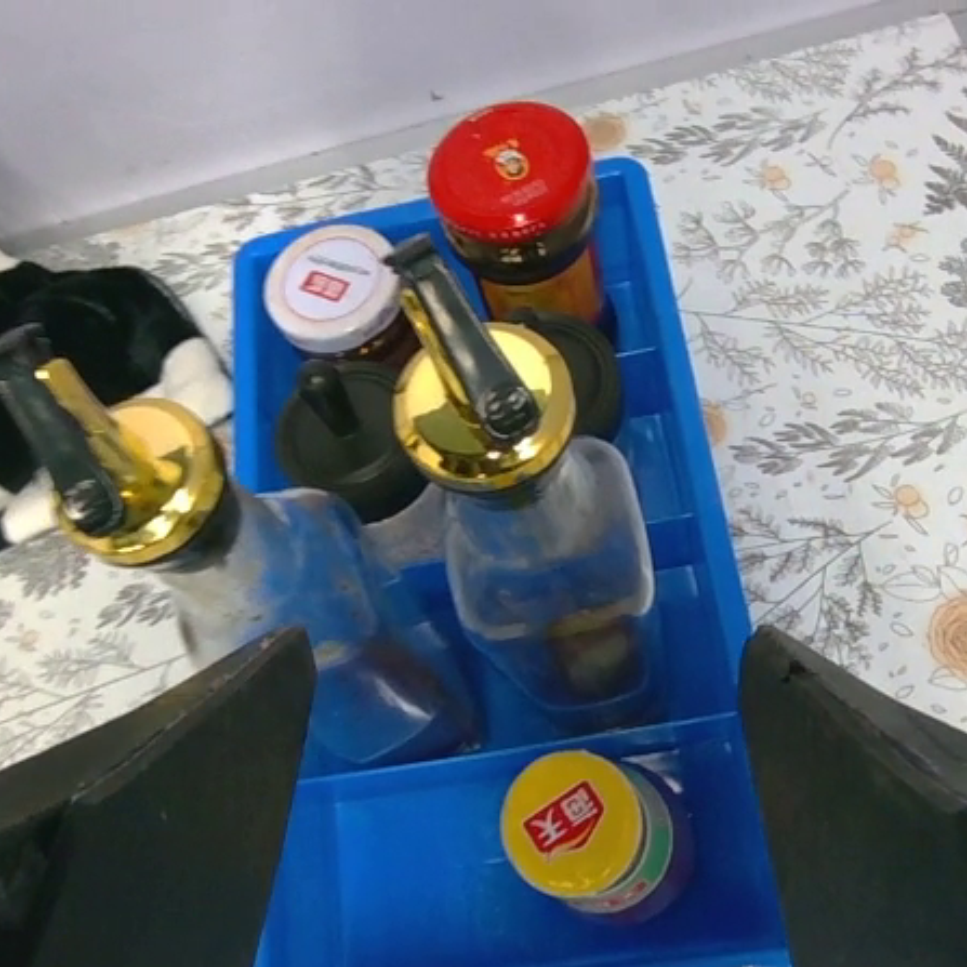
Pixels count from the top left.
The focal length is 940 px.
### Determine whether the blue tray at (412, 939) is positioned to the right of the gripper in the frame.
no

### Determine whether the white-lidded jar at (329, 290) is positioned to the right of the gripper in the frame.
no

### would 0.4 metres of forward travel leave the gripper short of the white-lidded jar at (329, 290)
no

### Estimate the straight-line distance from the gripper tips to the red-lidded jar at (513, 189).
approximately 26.0 centimetres

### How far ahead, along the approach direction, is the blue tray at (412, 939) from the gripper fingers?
approximately 3.7 centimetres

